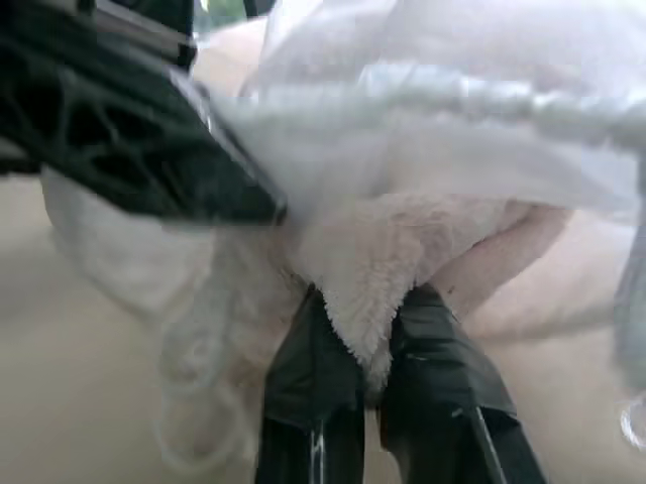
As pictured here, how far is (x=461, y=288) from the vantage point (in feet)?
0.296

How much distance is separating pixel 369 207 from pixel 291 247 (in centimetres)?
1.9

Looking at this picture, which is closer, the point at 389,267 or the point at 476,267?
the point at 389,267

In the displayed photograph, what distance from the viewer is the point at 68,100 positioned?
0.072 m

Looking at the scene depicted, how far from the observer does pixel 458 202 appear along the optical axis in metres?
0.071

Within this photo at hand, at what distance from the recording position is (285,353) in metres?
0.061

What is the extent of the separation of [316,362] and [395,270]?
19 mm

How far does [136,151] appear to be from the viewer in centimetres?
7.5

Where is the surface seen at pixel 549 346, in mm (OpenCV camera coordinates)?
(79, 36, 136)

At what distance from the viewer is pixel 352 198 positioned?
0.072 m

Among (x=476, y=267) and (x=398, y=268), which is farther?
(x=476, y=267)

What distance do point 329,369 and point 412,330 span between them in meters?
0.014

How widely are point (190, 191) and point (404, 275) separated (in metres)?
0.042

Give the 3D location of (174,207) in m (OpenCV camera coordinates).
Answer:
(-0.027, -0.007, 0.075)

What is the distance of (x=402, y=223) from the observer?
0.068 meters

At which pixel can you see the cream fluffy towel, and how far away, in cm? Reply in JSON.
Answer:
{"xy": [394, 252], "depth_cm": 6.6}

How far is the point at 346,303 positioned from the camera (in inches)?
2.52

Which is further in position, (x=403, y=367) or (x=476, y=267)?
(x=476, y=267)
